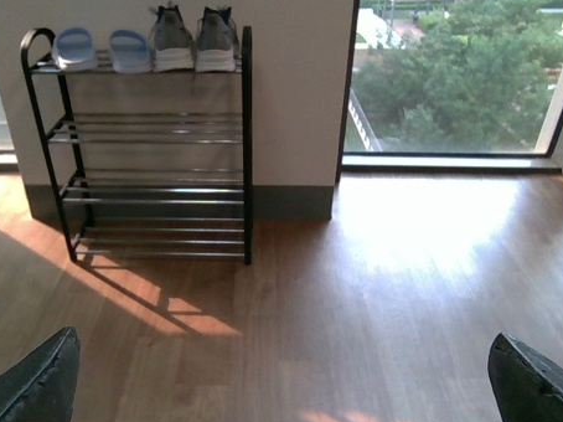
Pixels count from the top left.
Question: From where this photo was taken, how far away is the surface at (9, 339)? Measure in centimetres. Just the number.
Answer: 99.9

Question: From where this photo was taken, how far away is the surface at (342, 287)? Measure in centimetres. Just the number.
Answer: 121.4

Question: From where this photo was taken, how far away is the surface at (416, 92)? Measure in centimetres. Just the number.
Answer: 166.8

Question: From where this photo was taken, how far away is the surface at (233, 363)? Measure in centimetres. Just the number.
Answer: 99.0

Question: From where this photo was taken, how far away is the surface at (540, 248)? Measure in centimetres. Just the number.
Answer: 140.6

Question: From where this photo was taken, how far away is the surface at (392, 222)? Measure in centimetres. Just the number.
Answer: 148.3

